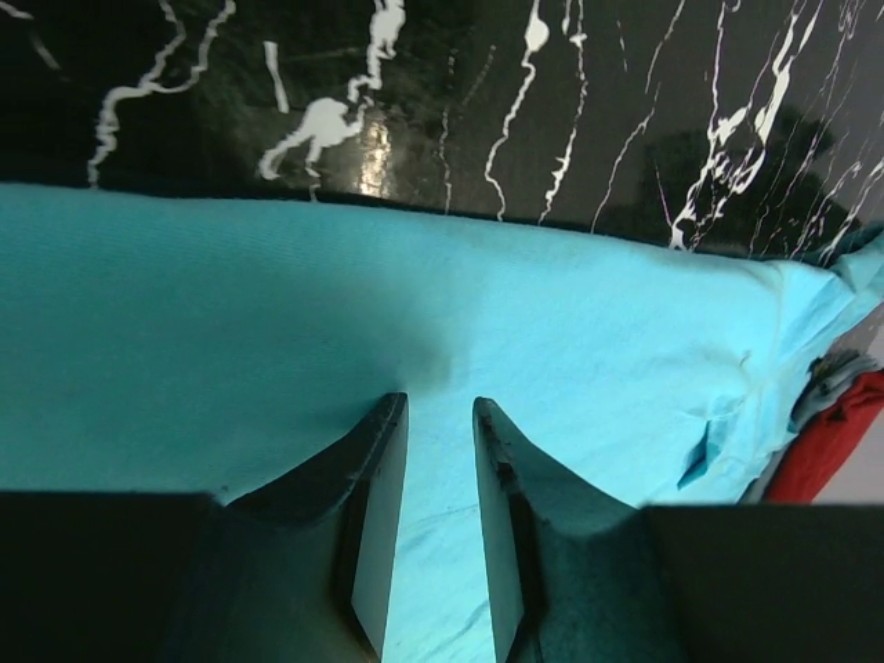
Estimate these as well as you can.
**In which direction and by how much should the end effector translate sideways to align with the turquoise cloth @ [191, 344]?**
Left by 4.7 centimetres.

